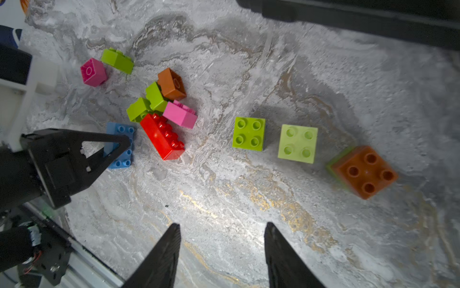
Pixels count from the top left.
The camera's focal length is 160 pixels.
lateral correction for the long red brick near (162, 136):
left
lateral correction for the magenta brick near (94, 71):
left
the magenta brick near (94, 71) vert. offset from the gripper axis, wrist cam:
2.5 inches up
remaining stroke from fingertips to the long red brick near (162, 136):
5.0 inches
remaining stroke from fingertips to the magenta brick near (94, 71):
9.0 inches
